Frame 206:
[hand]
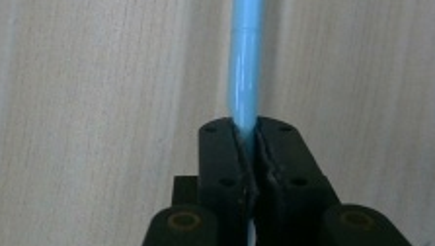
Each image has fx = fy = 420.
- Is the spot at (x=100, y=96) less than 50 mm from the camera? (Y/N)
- N
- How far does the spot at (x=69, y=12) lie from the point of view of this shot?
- 126 mm
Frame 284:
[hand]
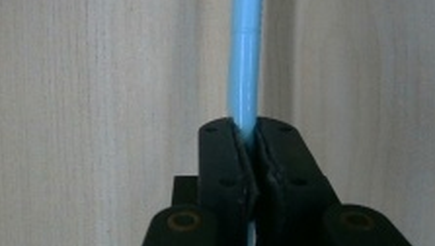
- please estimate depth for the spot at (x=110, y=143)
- 147 mm
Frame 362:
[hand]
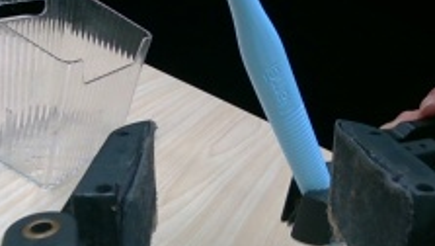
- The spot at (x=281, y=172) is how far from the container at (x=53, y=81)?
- 246 mm
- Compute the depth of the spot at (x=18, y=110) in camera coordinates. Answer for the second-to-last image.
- 148 mm
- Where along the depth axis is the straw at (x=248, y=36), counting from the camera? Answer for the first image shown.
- 97 mm
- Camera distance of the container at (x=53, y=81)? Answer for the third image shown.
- 265 mm
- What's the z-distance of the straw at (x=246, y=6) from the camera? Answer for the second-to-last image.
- 93 mm
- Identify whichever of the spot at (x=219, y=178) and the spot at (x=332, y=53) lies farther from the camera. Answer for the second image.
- the spot at (x=332, y=53)
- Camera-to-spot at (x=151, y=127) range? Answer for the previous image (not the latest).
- 146 mm
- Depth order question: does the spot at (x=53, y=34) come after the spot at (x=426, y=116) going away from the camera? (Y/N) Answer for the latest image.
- Y
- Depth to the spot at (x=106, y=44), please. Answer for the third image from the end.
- 127 mm
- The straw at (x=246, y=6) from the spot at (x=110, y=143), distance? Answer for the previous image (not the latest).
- 77 mm
